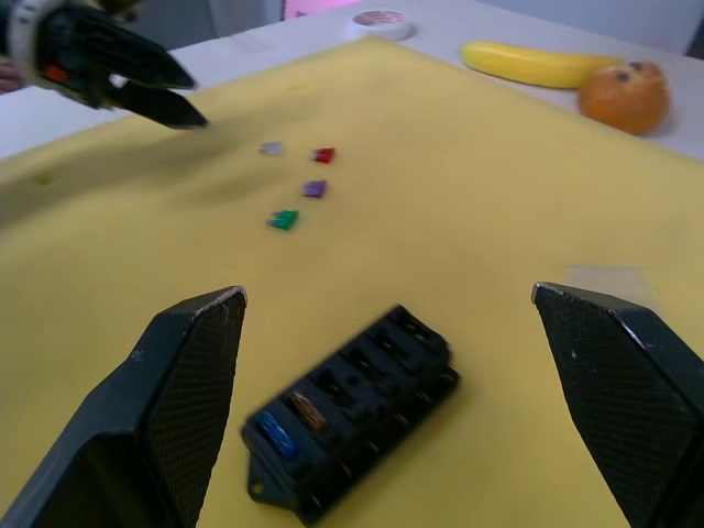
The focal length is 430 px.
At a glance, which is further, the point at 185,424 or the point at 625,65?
the point at 625,65

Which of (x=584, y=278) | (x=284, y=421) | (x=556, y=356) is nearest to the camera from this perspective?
(x=556, y=356)

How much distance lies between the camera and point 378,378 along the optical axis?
18.1cm

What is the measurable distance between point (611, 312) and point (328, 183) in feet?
0.923

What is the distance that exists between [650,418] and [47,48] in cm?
36.9

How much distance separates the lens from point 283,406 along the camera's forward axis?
0.562 feet

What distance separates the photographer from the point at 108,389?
61mm

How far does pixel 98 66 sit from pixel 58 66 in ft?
0.084

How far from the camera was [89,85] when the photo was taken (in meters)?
0.301

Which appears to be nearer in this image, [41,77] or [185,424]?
[185,424]

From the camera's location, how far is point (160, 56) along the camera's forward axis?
0.982 feet

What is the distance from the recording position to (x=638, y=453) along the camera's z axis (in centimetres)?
6.7

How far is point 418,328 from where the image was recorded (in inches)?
7.79

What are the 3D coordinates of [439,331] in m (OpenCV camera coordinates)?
(0.046, 0.036, 0.227)

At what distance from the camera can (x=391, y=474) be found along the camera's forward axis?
17.9 centimetres

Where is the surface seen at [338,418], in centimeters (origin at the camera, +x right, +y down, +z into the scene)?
(-0.5, 6.1, 16.8)

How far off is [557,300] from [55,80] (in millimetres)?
343

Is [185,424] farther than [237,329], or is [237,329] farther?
[237,329]

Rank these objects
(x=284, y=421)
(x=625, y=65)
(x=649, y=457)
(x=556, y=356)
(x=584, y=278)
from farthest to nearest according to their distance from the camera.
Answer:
(x=625, y=65) → (x=584, y=278) → (x=284, y=421) → (x=556, y=356) → (x=649, y=457)

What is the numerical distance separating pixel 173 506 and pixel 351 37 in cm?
68.4

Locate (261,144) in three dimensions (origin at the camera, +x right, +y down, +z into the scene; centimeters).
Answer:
(-8.0, -10.4, 38.6)

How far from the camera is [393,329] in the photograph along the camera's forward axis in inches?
7.77

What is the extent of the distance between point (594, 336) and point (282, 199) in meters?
0.270
